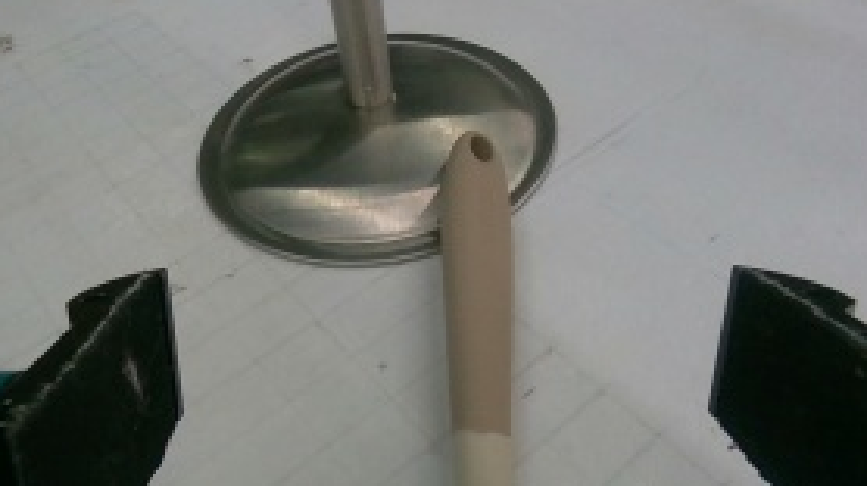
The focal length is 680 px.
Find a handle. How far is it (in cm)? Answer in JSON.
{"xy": [478, 207], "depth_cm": 22.5}
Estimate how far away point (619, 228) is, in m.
0.234
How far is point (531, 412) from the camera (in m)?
0.192
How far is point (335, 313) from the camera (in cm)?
22.4
